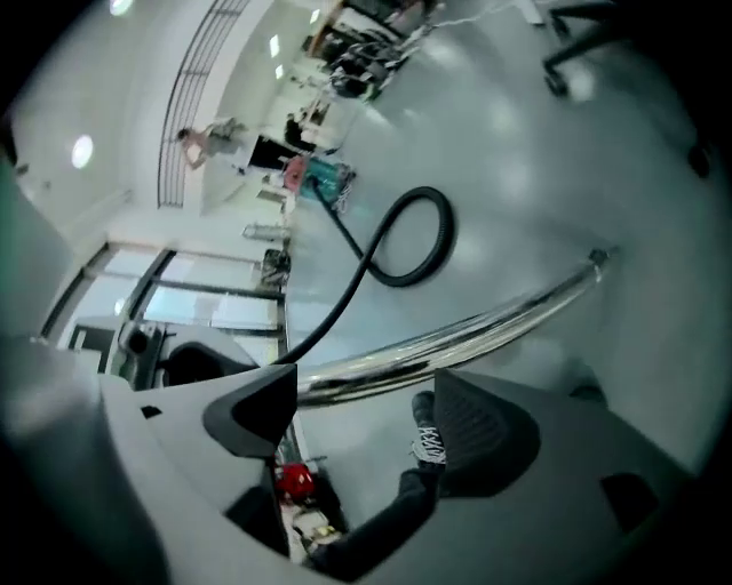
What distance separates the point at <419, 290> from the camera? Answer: 0.549 m
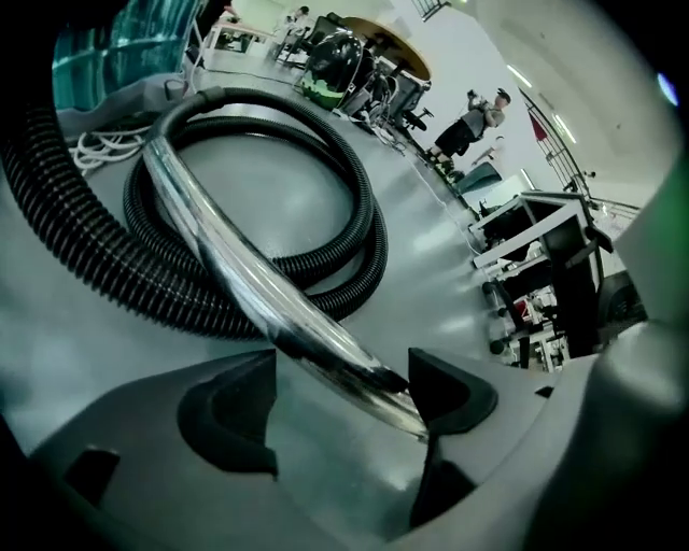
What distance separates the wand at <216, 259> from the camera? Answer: 0.095 m
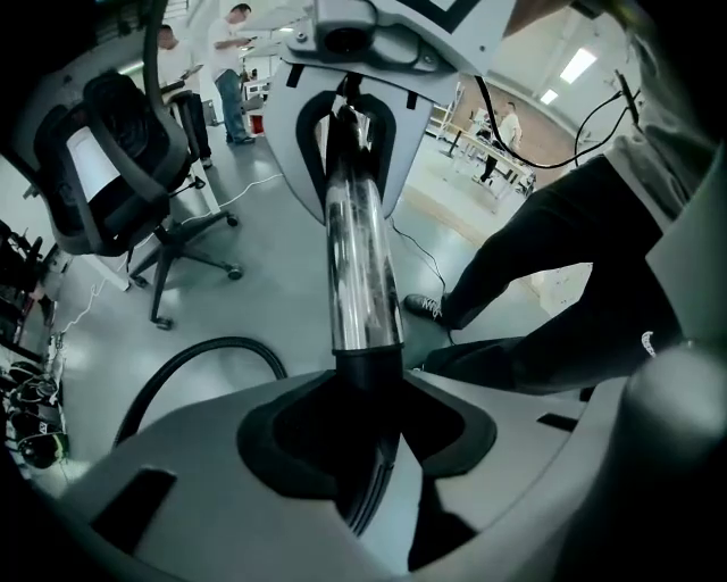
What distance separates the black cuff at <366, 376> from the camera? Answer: 0.084 m
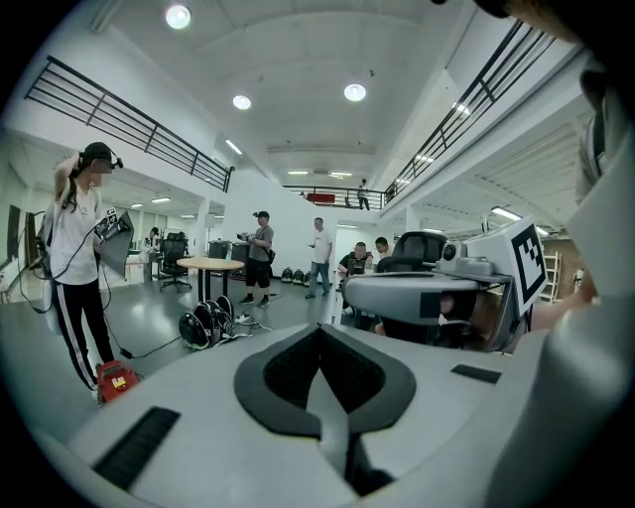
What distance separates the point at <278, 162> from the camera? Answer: 6.836 m
